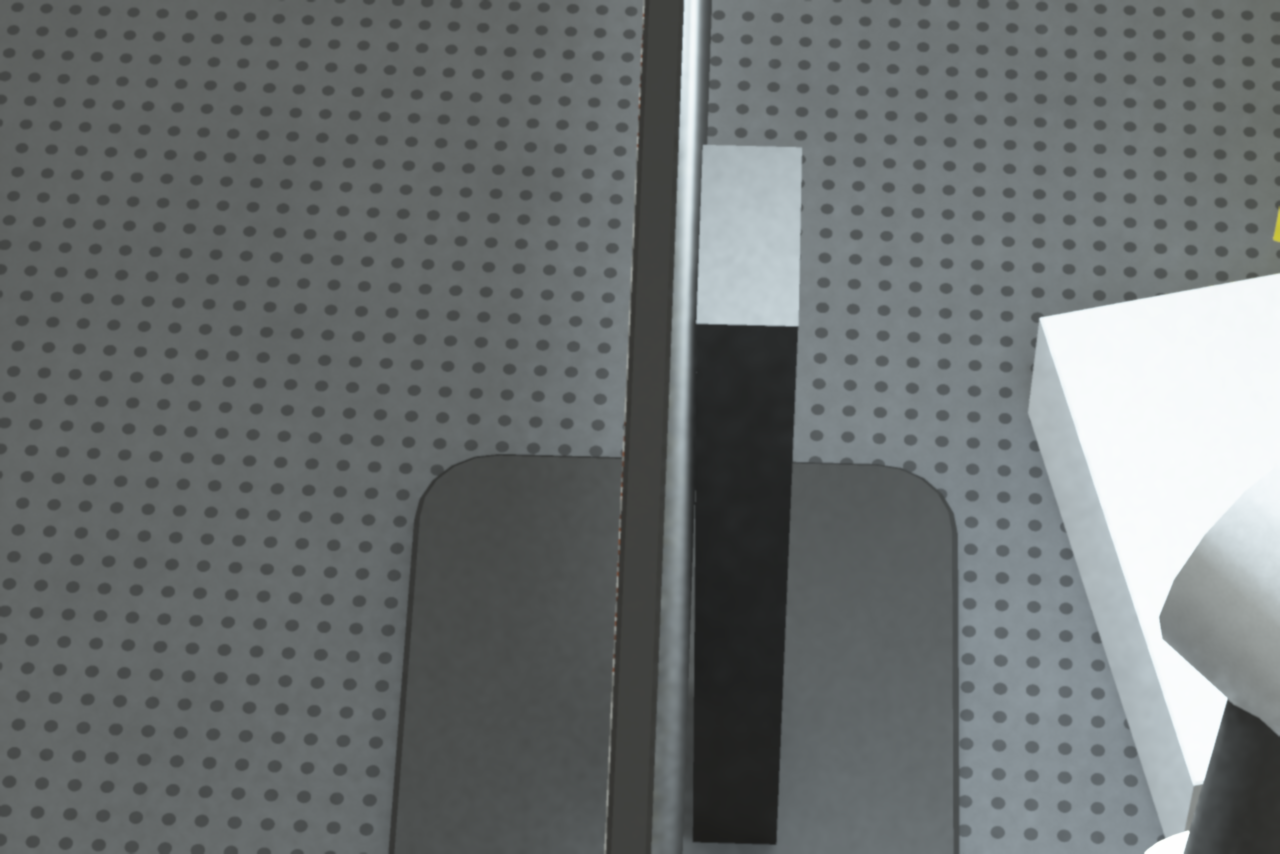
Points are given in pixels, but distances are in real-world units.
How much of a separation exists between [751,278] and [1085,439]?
269mm

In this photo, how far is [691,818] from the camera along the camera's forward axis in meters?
1.293

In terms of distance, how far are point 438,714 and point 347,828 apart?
44 mm

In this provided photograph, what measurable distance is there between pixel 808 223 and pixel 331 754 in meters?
0.249

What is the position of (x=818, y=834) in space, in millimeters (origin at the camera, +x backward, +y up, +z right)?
(-1290, -121, 53)

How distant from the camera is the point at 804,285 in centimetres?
141.3

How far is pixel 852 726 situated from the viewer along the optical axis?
1310mm

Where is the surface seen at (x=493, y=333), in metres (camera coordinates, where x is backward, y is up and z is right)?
(-1.403, 0.030, -0.047)

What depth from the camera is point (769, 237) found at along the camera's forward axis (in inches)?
42.43

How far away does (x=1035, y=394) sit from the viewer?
4.485 ft

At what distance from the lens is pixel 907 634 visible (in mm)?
1328

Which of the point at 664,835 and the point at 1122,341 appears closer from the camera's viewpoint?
the point at 664,835

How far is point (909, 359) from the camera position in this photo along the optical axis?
4.581 feet

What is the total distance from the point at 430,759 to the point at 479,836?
0.030 m

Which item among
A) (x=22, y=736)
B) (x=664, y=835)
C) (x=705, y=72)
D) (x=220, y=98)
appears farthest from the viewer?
(x=220, y=98)

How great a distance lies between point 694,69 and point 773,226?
2.88 inches

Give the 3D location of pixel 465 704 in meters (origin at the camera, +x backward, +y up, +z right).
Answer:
(-1.315, -0.084, -0.053)

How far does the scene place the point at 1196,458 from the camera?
131.0cm

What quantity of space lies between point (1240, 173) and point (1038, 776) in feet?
0.790

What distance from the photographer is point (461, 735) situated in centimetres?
130.9

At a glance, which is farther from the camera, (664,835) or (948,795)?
(948,795)

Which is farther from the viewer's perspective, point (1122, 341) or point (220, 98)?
point (220, 98)

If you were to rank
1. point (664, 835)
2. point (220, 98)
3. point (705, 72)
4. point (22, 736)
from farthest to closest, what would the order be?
1. point (220, 98)
2. point (22, 736)
3. point (705, 72)
4. point (664, 835)
